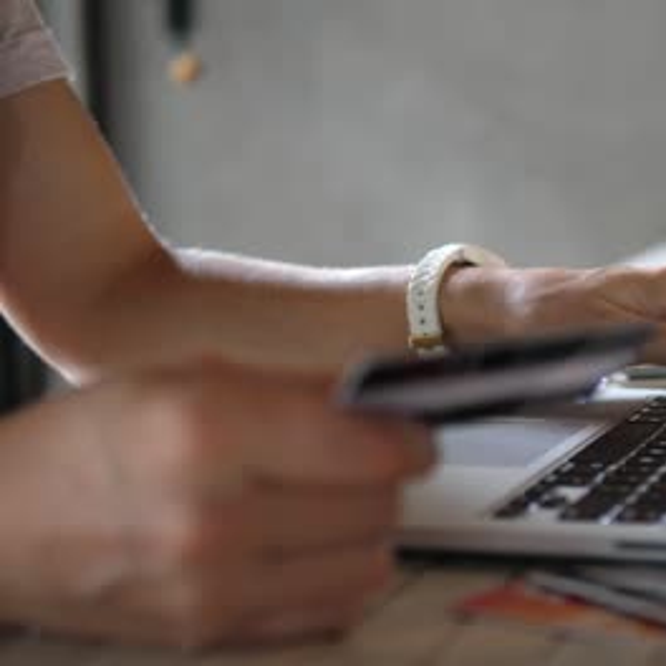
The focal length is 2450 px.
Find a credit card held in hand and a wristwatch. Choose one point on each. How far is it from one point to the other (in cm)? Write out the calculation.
Credit card held in hand: at (493, 374), depth ~ 63.5 cm
Wristwatch: at (430, 293), depth ~ 102.6 cm
Offset across the image ~ 5.0 cm
Depth offset = 102.6 - 63.5 = 39.1 cm
Total distance = sqrt(offset across the image**2 + depth offset**2) = sqrt(5.0**2 + 39.1**2) = 39.4 cm
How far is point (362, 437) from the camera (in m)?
0.636
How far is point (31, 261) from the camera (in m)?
0.999
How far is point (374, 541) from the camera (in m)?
0.662
